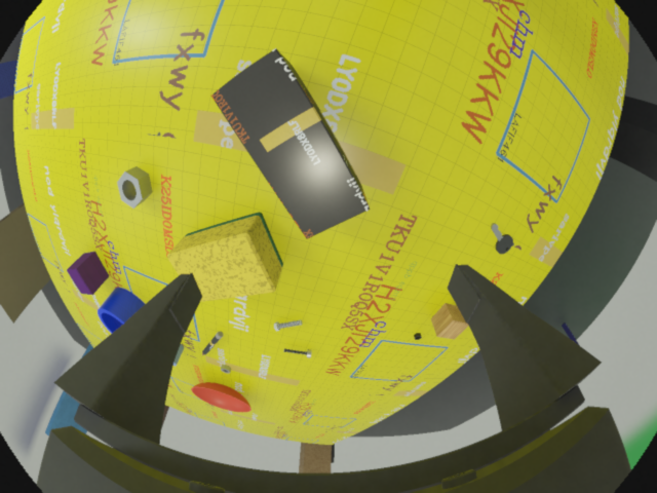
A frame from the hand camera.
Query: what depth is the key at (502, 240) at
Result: 19.1 cm.
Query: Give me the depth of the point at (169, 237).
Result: 20.2 cm.
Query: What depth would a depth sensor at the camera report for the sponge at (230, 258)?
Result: 16.5 cm.
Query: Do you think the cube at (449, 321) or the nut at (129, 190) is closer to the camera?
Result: The nut.
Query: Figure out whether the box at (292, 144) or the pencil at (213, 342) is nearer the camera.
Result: The box.
